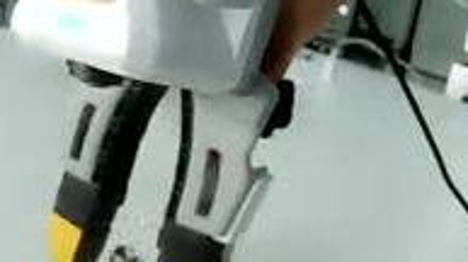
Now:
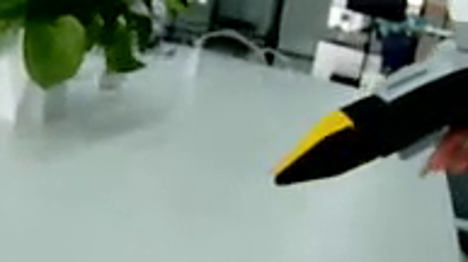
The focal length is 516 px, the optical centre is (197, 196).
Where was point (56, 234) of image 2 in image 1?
hidden
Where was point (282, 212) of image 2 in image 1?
[390, 197]
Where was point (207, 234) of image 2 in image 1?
[323, 203]
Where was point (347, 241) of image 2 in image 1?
[442, 228]
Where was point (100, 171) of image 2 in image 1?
hidden
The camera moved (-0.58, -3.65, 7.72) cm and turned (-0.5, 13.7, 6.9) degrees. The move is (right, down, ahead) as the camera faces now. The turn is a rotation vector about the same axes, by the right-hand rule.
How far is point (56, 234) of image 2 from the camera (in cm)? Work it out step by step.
Match in image 1: hidden, so can't triangulate
Estimated depth ≈ 38.3 cm
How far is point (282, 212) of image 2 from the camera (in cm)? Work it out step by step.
Match in image 1: (390, 197)
Lens distortion: too large to triangulate
Estimated depth ≈ 50.3 cm
